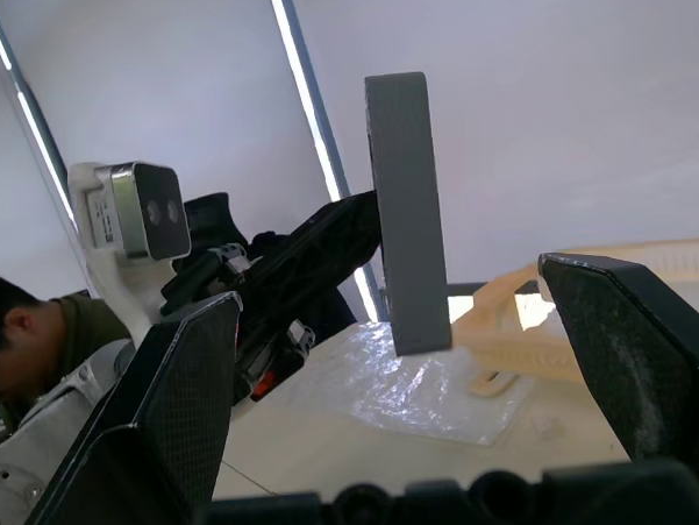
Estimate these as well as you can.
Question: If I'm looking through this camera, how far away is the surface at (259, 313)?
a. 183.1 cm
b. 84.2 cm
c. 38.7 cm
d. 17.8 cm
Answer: d

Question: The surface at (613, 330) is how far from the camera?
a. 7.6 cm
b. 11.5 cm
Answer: a

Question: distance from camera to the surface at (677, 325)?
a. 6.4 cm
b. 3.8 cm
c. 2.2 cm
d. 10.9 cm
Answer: a

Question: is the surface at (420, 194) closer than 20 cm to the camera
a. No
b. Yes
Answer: b

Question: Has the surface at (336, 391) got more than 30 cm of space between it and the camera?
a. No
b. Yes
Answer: b

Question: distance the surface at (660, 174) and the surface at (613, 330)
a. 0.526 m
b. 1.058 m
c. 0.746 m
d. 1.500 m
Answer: c

